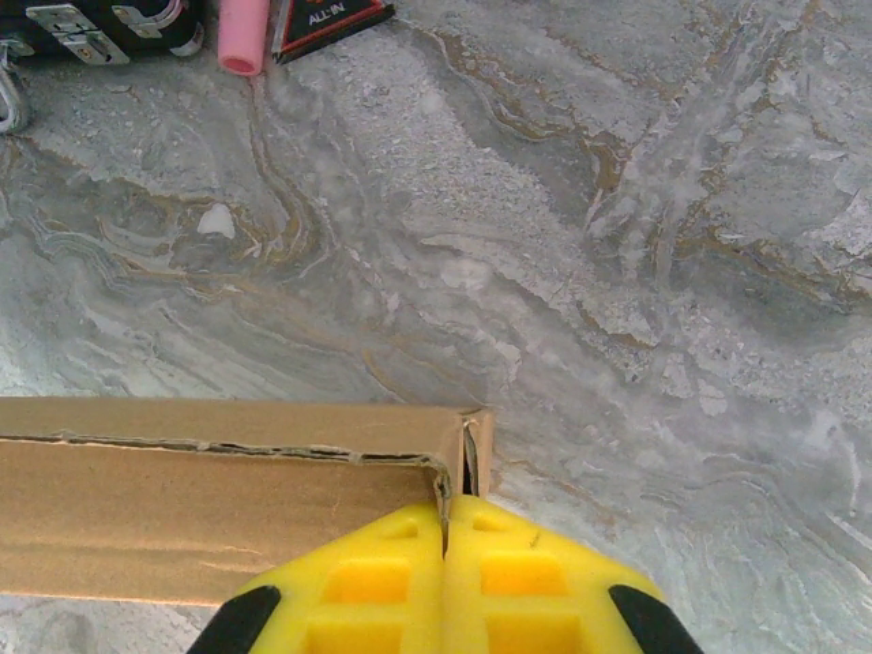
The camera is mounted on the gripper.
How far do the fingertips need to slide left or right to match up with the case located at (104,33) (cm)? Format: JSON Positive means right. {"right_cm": -16.8}
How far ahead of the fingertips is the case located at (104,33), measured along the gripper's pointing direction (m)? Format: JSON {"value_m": 0.234}
